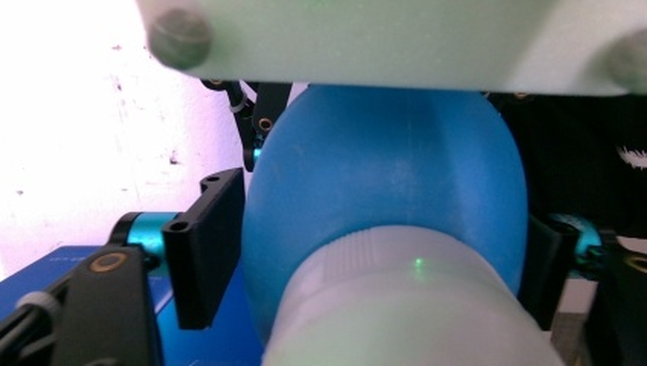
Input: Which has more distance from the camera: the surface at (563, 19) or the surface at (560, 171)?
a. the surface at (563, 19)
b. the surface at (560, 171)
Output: b
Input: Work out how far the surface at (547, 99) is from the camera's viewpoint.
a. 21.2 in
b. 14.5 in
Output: b
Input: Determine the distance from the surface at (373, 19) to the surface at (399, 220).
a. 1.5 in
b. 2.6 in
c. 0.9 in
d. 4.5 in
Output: a
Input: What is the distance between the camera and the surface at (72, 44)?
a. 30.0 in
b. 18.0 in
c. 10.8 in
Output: c
